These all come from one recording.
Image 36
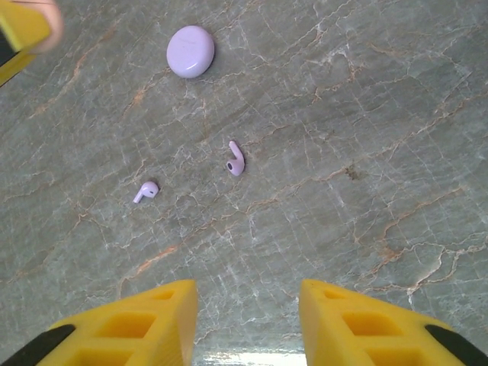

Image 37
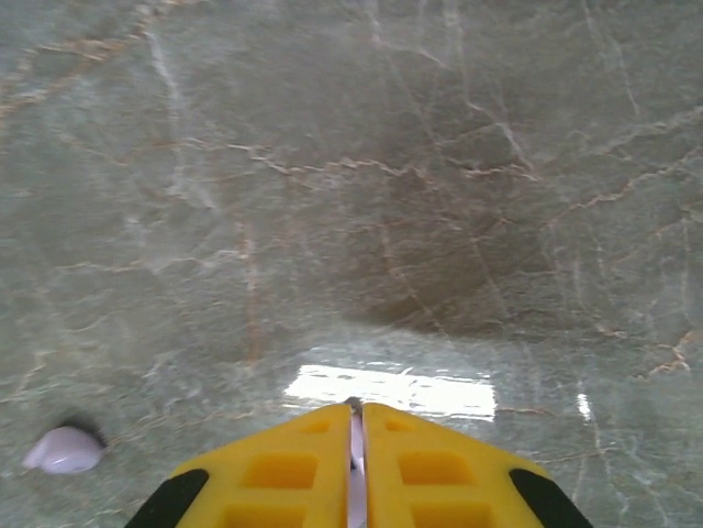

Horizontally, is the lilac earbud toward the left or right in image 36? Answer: Left.
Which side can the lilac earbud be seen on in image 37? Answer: Left.
